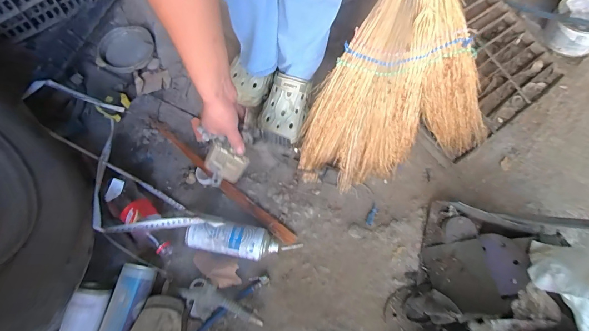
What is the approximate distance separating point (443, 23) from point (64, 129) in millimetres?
837

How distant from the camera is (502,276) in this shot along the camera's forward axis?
2.035 feet

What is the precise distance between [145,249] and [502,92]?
972 mm

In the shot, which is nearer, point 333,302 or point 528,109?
point 333,302

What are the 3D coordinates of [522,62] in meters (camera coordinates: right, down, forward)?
(0.664, -0.300, 0.927)

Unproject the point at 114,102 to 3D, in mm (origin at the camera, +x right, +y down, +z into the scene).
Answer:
(-429, -151, 761)

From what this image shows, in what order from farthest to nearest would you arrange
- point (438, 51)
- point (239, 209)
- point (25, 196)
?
point (239, 209) → point (438, 51) → point (25, 196)

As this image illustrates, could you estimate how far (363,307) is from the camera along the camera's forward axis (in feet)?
2.131

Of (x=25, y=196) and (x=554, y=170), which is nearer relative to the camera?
(x=25, y=196)

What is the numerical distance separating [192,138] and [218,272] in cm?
34.5

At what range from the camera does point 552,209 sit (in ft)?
2.542

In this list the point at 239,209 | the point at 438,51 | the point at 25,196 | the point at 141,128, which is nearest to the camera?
the point at 25,196

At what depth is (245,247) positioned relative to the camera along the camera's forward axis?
0.623 m

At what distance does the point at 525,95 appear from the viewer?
0.859 metres

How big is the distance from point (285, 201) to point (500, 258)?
451 millimetres

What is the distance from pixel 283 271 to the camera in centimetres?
66.3

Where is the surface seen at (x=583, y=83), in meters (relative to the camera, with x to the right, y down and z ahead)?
(0.827, -0.236, 0.913)

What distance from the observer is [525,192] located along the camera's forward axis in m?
0.778

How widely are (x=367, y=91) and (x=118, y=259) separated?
1.981ft

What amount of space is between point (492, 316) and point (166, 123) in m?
0.810

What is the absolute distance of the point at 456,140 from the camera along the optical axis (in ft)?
2.488

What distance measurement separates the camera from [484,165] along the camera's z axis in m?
0.786

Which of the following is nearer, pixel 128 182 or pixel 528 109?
pixel 128 182
